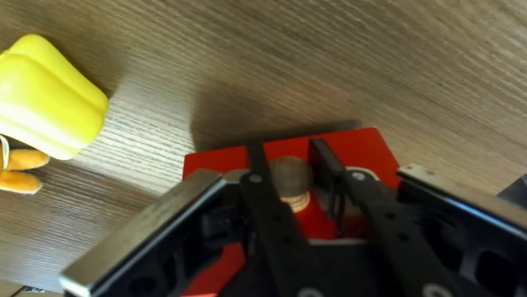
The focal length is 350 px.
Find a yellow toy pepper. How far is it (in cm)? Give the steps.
Location: (35, 101)
Edges: (8, 136), (48, 41)
Span in the image = √((48 - 8)² + (136 - 41)²) = 103 px
Actual span ≈ 5.0 cm
Depth = focal length · actual span / span in the image = 350 · 5.0 / 103 = 17.0 cm
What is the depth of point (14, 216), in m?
0.27
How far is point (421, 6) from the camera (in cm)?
18.0
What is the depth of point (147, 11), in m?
0.18
